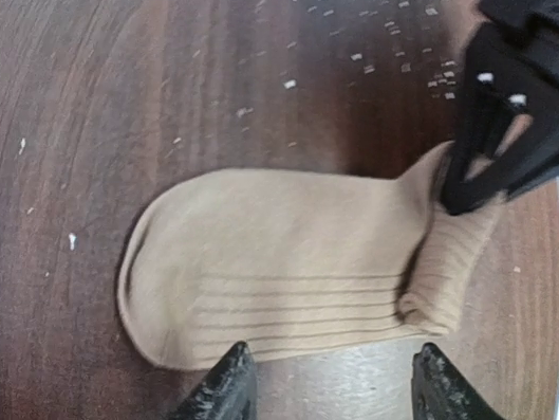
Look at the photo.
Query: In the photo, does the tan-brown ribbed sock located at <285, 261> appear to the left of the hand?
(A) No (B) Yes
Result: (B)
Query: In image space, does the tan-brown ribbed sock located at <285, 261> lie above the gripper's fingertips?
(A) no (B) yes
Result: (B)
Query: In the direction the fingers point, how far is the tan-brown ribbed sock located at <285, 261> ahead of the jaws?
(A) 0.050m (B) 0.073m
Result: (A)
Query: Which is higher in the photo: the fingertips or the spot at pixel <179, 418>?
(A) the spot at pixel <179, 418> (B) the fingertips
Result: (B)
